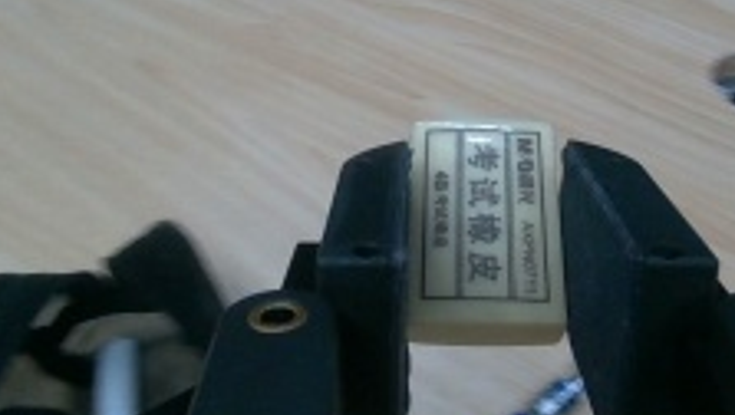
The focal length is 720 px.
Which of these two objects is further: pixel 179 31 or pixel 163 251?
pixel 179 31

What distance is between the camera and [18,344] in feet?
0.663

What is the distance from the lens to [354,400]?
8.2 cm

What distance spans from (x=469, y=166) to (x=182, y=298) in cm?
13.4

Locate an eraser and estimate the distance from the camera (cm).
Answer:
[482, 232], 10.1 cm

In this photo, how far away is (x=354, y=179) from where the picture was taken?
0.311 feet

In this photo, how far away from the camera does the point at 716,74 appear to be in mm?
366

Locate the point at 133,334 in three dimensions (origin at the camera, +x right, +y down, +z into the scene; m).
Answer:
(-0.084, 0.046, 0.268)

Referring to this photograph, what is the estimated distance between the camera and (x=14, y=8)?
16.55 inches

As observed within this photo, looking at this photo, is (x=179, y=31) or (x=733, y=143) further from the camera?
(x=179, y=31)

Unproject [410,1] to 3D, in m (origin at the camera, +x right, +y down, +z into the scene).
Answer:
(0.025, -0.119, 0.407)

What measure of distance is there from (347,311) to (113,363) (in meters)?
0.206

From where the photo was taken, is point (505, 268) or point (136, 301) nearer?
point (505, 268)

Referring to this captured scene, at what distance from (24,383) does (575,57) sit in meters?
0.291

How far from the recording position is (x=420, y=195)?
4.19 inches

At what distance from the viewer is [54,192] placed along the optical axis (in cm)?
33.0

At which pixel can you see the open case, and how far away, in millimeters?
(70,350), 259 millimeters

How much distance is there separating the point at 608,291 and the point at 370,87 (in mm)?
293

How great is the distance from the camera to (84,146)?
346 millimetres
